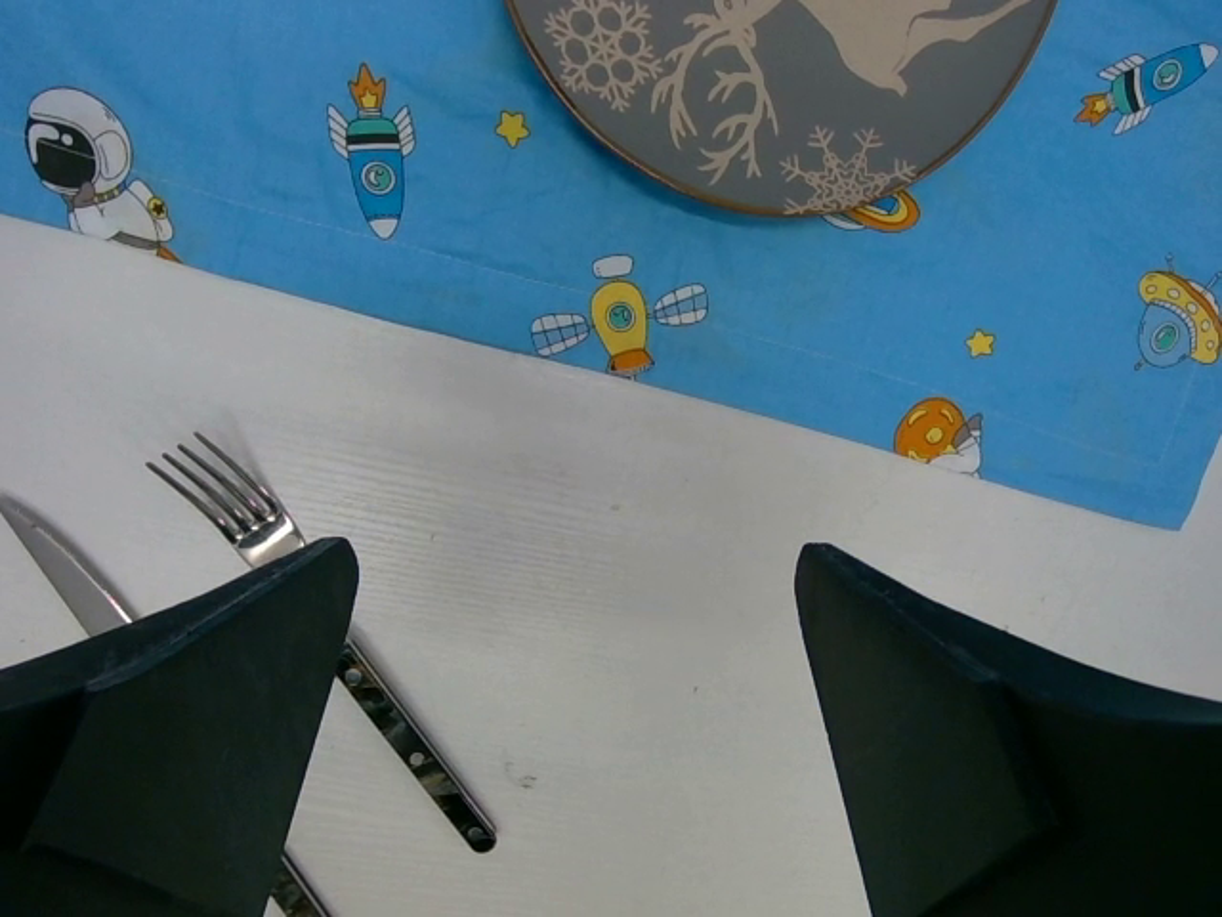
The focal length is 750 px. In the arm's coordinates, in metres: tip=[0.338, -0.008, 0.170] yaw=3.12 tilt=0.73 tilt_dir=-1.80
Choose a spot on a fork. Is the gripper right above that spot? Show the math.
Fork: pixel (239, 507)
Going straight down, the gripper lands at: (520, 449)
Error right in the image ≈ -0.109 m
Error up in the image ≈ -0.020 m
Image right, in the arm's axes = (cos(yaw), sin(yaw)) = (cos(3.12), sin(3.12)) = (-1.000, 0.022)
Image up, in the arm's axes = (-sin(yaw), cos(yaw)) = (-0.022, -1.000)
Move = error right × image right + error up × image up = -0.109 × (-1.000, 0.022) + (-0.020) × (-0.022, -1.000) = (0.109, 0.018) m
Goal = tip + move = (0.338, -0.008) + (0.109, 0.018) = (0.447, 0.010) m
Length of the move = √(0.109² + 0.018²) = 0.110 m
Lined up (within 0.02 m)? 0.110 ≥ 0.02, so no
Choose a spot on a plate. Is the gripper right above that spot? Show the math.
Plate: pixel (764, 77)
Going straight down, the gripper lands at: (520, 449)
Error right in the image ≈ 0.089 m
Error up in the image ≈ 0.139 m
Image right, in the arm's axes = (cos(yaw), sin(yaw)) = (cos(3.12), sin(3.12)) = (-1.000, 0.022)
Image up, in the arm's axes = (-sin(yaw), cos(yaw)) = (-0.022, -1.000)
Move = error right × image right + error up × image up = 0.089 × (-1.000, 0.022) + 0.139 × (-0.022, -1.000) = (-0.092, -0.137) m
Goal = tip + move = (0.338, -0.008) + (-0.092, -0.137) = (0.246, -0.145) m
Length of the move = √((-0.092)² + (-0.137)²) = 0.165 m
Lined up (within 0.02 m)? 0.165 ≥ 0.02, so no
